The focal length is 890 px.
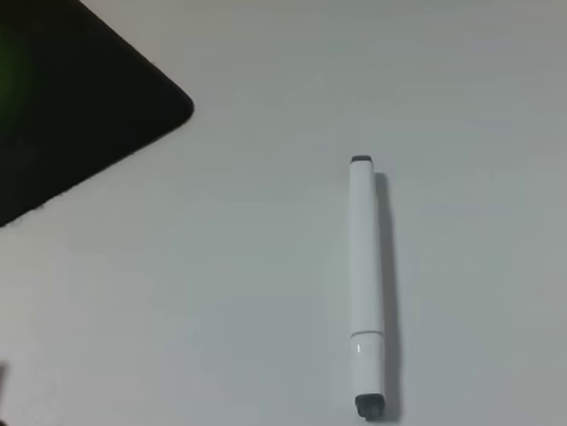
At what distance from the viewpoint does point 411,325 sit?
43.3 cm

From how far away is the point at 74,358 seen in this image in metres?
0.440

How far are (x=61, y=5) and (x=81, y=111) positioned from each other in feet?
0.360

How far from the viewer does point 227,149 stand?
528 mm

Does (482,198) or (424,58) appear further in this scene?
(424,58)

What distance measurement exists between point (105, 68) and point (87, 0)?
85 mm

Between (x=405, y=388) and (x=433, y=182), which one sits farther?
(x=433, y=182)

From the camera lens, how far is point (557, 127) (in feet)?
1.696

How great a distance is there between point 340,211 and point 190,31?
0.191 m

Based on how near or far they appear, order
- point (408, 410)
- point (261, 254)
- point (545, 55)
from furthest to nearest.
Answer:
point (545, 55) → point (261, 254) → point (408, 410)

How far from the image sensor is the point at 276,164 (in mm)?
516

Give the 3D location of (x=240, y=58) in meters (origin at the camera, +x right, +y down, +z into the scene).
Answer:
(-0.027, -0.099, 0.582)

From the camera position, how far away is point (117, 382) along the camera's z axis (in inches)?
16.86

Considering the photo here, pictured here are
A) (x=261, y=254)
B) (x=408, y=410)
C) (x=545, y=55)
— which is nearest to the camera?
(x=408, y=410)

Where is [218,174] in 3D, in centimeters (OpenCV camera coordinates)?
(-3.7, -2.2, 51.5)

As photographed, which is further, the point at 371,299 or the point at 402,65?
the point at 402,65

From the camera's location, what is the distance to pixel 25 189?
512 millimetres

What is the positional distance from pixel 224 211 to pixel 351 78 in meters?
0.129

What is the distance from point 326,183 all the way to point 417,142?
0.061 metres

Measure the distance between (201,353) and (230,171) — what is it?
123mm

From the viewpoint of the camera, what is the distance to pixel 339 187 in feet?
1.639

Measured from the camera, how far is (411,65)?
1.853ft

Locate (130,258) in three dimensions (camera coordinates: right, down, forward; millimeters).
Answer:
(-81, 24, 480)
